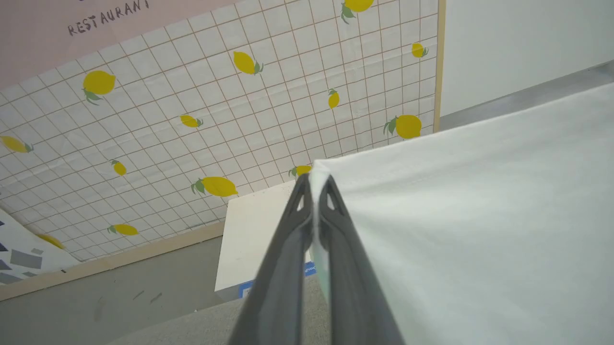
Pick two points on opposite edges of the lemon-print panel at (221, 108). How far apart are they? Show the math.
Real span ≈ 46.8 cm
Edge pixels: (188, 19), (253, 191)
Span in pixels = √((253 - 188)² + (191 - 19)²) = 184 px
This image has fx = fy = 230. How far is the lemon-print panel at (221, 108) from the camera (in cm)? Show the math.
Distance from the camera = focal length · real span / span in pixels = 230 · 46.8 / 184 = 58.5 cm
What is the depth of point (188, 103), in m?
0.556
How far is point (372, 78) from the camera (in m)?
0.598
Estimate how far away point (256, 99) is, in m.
0.579
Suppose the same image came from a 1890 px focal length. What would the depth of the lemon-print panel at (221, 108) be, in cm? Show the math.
Distance from the camera = focal length · real span / span in pixels = 1890 · 46.8 / 184 = 480.7 cm
